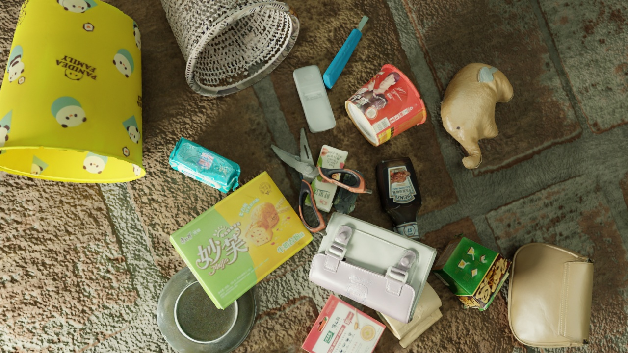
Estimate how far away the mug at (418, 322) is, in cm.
87.5
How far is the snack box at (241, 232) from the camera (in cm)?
81.6
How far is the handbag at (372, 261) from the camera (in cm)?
82.1
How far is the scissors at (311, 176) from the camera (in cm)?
84.4
